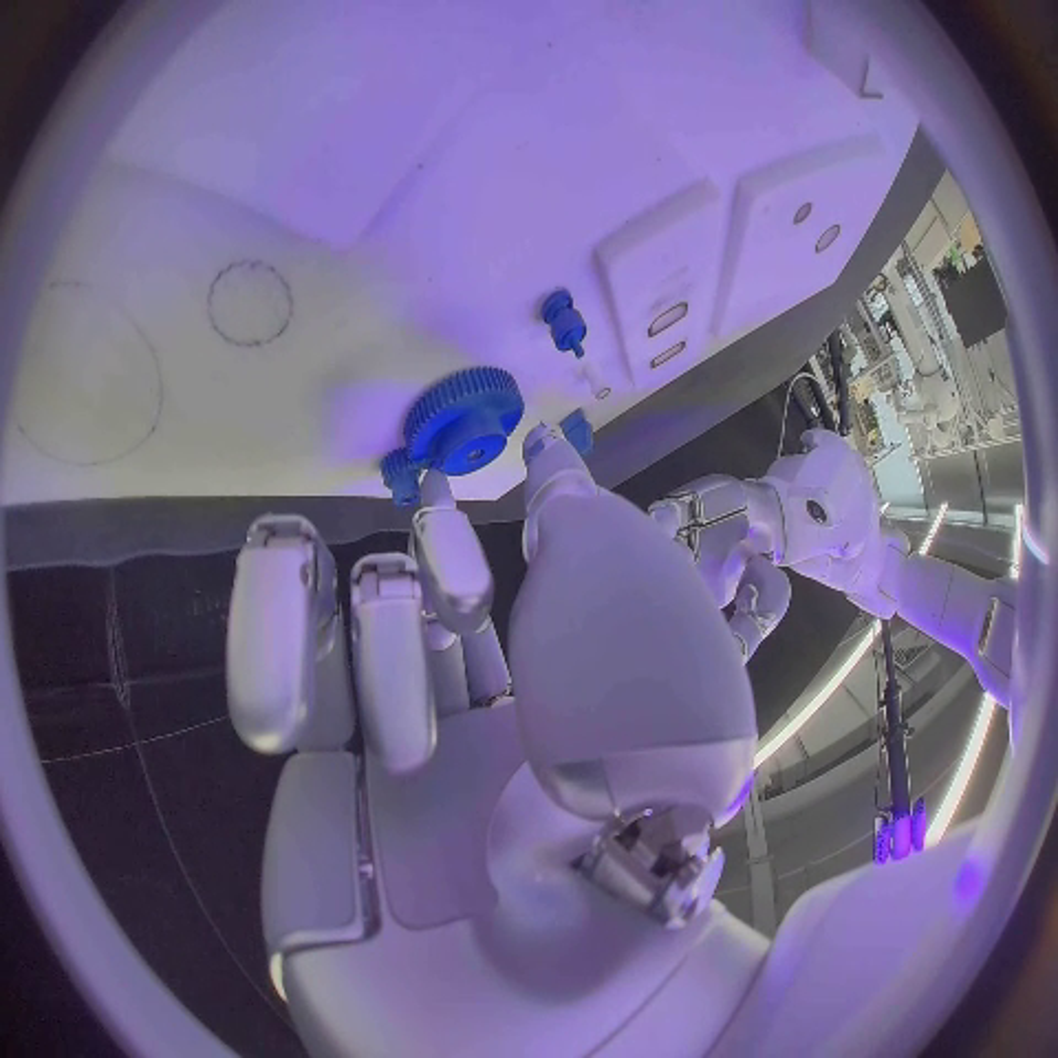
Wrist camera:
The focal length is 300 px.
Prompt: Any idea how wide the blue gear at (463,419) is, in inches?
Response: 2.2 in wide.

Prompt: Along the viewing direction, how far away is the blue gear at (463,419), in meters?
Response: It's 0.126 m away.

